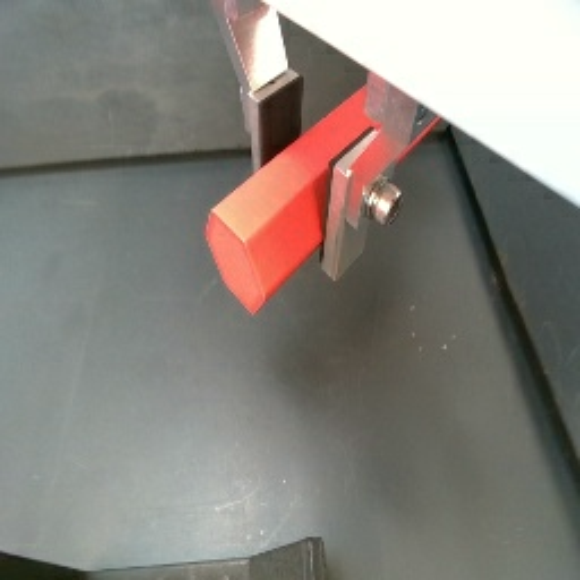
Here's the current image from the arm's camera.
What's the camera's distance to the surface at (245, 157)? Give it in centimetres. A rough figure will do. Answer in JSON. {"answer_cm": 27}
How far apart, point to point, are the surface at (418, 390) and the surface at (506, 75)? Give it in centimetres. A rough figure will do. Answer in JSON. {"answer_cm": 14}
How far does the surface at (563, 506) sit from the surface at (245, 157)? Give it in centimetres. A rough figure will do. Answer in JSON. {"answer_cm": 24}
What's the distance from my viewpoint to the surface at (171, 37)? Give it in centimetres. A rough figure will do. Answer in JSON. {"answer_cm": 25}
